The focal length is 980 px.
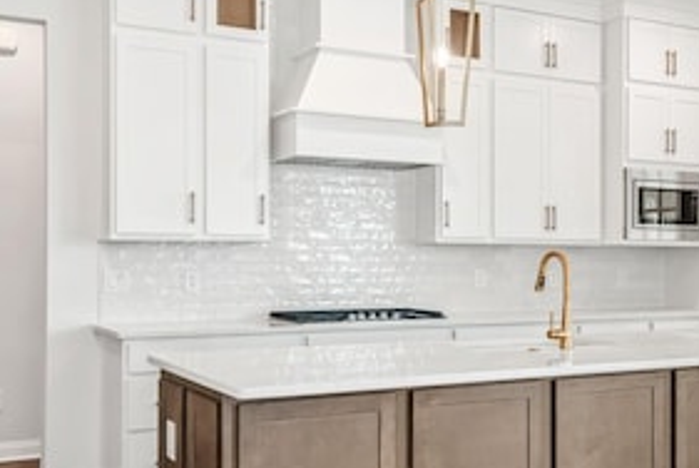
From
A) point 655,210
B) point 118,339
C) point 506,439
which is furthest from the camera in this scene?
point 655,210

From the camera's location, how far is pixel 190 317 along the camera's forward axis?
5261mm

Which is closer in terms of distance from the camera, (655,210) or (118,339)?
(118,339)

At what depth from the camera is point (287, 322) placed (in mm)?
5008

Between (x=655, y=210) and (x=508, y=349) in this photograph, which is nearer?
(x=508, y=349)

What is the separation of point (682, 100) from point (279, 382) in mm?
4338

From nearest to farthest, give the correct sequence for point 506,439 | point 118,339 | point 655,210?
1. point 506,439
2. point 118,339
3. point 655,210

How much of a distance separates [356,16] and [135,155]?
4.46 ft

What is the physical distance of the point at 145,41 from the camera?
4923 mm

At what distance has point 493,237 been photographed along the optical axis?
5759 millimetres

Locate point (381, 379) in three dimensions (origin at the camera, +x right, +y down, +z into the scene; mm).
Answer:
(97, 421, 2833)

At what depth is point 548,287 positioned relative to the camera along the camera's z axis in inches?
250

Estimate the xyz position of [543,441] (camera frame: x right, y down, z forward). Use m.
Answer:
(0.64, 0.69, 3.18)

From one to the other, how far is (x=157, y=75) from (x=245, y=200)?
2.42 feet

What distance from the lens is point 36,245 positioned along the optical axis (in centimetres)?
612

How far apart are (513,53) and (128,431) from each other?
10.1ft

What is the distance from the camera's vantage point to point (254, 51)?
514 centimetres

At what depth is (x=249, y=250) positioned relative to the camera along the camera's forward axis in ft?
17.8

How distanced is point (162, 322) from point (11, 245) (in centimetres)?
146

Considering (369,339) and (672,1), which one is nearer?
(369,339)

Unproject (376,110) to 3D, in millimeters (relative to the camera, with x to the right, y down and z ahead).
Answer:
(152, -643, 5168)

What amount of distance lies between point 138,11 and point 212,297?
1.50 meters

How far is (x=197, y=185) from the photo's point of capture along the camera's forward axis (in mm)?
5025
